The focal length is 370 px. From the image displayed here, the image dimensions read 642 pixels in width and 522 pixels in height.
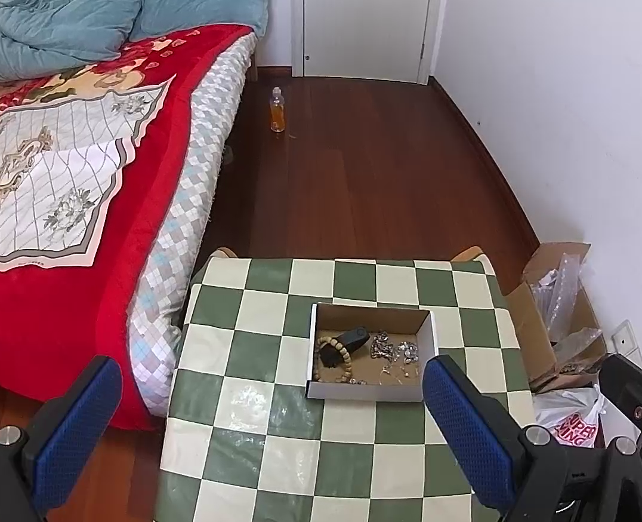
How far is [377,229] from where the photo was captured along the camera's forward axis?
53.10 inches

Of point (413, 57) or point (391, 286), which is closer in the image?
point (391, 286)

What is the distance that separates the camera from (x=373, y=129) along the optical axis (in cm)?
181.1

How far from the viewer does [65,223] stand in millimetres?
613

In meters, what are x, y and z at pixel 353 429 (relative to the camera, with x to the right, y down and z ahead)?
(0.051, 0.236, 0.477)

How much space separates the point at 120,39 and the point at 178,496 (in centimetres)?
186.6

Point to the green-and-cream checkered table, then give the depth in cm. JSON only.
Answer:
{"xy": [327, 489], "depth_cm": 42.0}

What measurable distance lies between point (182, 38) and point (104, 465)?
1749mm

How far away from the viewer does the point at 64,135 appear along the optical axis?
2.802 ft

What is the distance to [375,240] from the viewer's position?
131.5 cm

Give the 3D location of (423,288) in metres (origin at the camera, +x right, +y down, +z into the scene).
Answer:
(0.186, 0.050, 0.640)

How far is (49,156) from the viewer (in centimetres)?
75.1

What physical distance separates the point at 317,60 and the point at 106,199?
195.1 cm

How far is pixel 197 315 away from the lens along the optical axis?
1.876 ft

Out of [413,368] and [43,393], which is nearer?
[413,368]

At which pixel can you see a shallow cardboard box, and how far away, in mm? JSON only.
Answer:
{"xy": [372, 313], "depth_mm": 538}

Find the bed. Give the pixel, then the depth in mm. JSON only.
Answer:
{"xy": [28, 215], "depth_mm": 628}

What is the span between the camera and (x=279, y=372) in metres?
0.52

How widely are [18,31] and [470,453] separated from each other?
2.16m

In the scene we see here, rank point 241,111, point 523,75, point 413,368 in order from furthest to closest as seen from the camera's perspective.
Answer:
point 241,111
point 523,75
point 413,368
